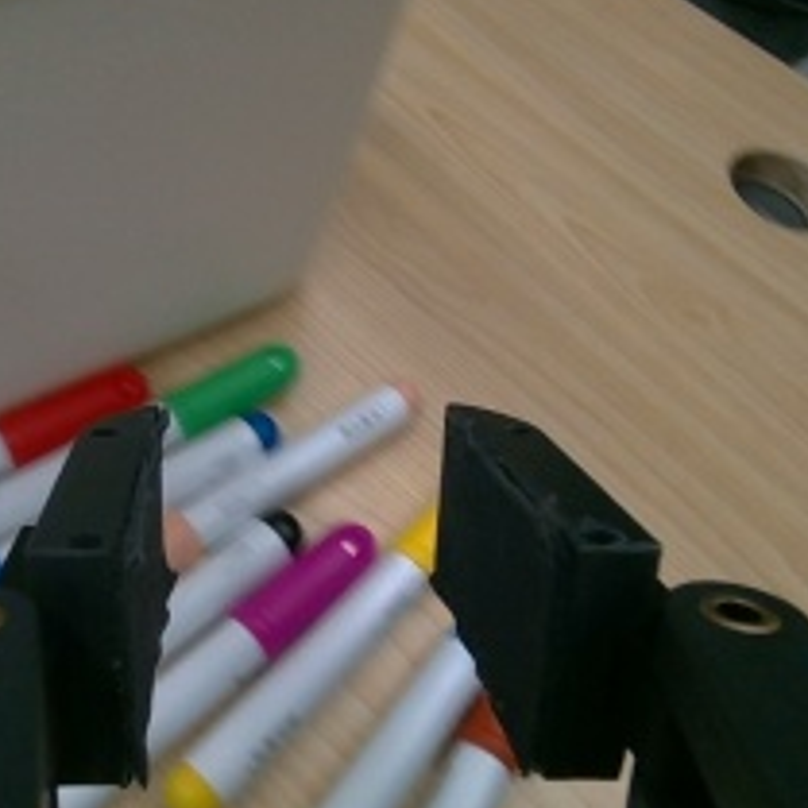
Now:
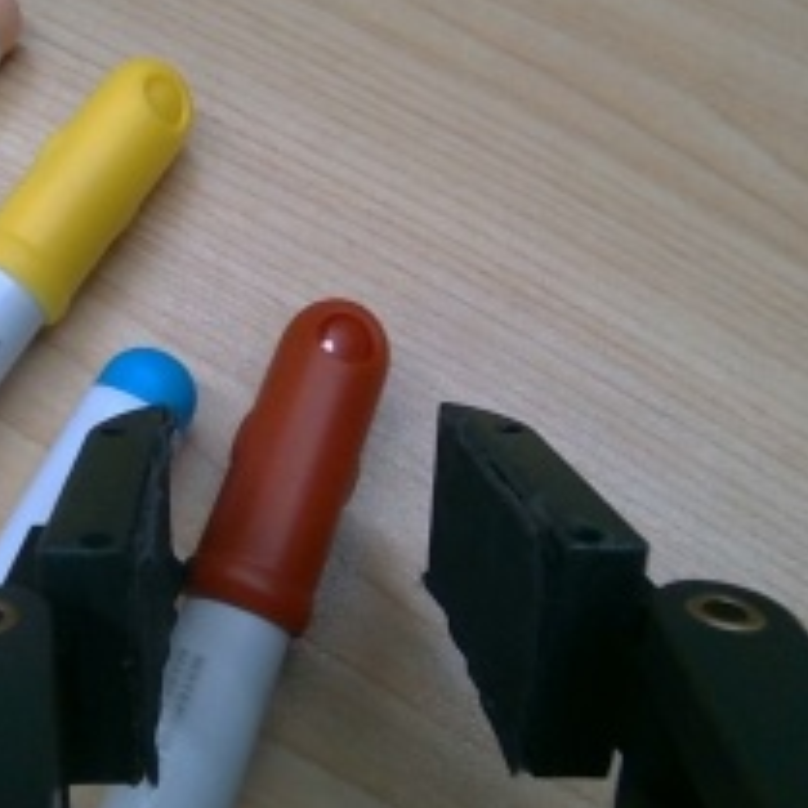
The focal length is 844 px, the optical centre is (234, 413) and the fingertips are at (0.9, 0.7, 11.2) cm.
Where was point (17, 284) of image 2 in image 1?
[420, 571]
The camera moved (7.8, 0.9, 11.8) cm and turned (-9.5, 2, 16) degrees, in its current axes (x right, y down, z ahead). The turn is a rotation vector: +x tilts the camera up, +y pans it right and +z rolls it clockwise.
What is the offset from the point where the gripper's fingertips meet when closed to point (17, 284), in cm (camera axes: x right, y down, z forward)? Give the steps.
Same point in image 1: (420, 571)
Lens distortion: small
Corrected for the turn = (420, 571) rotated by (9.5, -2, -16) degrees = (404, 378)
Disparity in x = 404 - 17 = 387 px
Pixels from centre = 404 - 234 = 170 px
Depth = (focal length * move right - pixels from centre * move ahead) / disparity = (844 * 7.8 - 170 * 11.8) / 387 = (6583.2 - 2006) / 387 = 4577.2 / 387 = 11.8 cm
Right of the camera = (x - centre x) * depth / focal length = (17 - 234) * 11.8 / 844 = -3.0 cm
Down from the camera = (y - centre y) * depth / focal length = (284 - 413) * 11.8 / 844 = -1.8 cm
From the fingertips = (right, down, depth) - fingertips = (-3.0, -1.8, 11.8) - (0.9, 0.7, 11.2) = (-3.9, -2.5, 0.6) cm
Between the fingers? no
